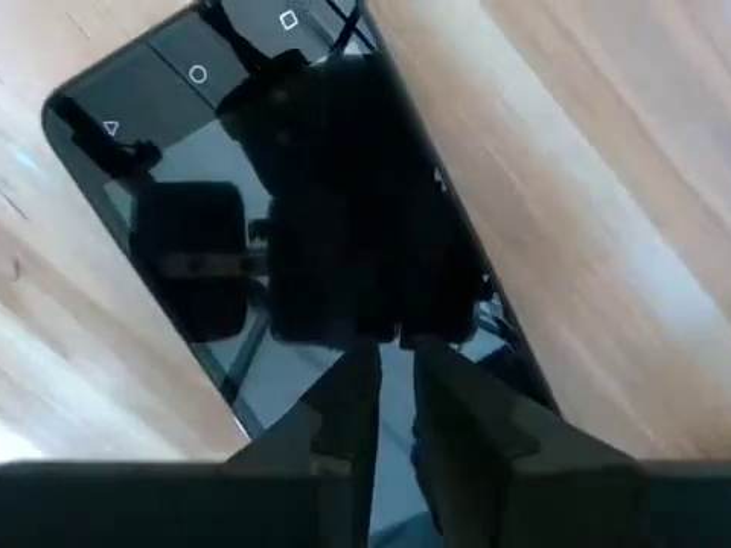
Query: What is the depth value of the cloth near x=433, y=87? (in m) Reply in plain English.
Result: The camera can't see the cloth from here.
